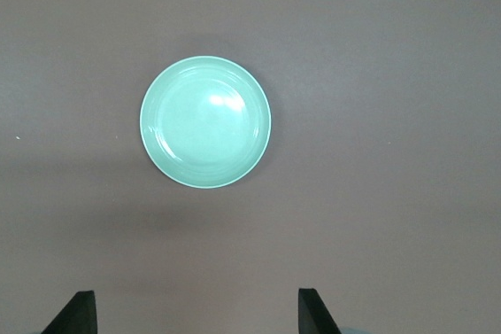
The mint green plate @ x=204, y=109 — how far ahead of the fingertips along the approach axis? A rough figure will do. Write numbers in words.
fifteen inches
